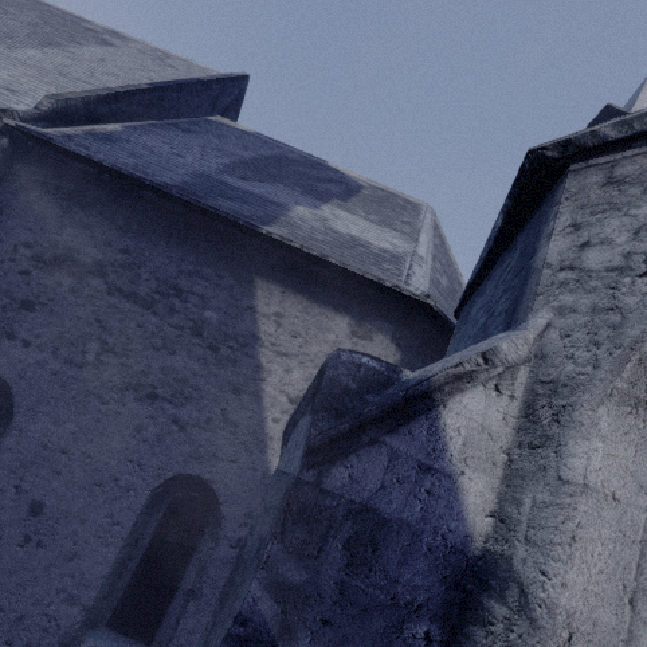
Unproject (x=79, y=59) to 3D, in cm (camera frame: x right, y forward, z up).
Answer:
(-499, 922, 537)

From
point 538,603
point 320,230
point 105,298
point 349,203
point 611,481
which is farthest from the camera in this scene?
point 349,203

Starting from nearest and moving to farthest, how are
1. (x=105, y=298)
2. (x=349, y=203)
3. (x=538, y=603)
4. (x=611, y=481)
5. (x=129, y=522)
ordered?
(x=538, y=603), (x=611, y=481), (x=129, y=522), (x=105, y=298), (x=349, y=203)

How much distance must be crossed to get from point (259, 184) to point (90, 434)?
4959 millimetres

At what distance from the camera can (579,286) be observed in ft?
8.85

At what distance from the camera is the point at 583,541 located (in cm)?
201

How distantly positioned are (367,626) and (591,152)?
3431 mm

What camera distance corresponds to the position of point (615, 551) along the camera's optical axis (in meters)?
2.02

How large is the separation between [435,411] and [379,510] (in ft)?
2.06

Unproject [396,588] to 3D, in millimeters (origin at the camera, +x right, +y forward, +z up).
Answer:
(379, 2136, -1376)

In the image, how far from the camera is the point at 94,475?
508cm

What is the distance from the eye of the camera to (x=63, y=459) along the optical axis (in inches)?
201

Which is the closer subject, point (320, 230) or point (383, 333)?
point (383, 333)

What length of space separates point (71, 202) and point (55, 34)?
669cm

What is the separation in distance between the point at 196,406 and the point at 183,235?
2.46 metres

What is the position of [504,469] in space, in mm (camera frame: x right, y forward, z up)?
(1041, 2418, -843)

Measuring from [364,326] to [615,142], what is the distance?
3.48 meters

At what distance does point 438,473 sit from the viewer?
7.60 ft

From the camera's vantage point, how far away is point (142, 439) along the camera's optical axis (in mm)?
5252

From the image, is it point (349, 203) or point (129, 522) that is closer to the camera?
point (129, 522)

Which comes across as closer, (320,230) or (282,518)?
(282,518)

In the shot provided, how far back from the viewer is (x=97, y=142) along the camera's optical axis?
690 centimetres

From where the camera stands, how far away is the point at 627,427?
7.32ft
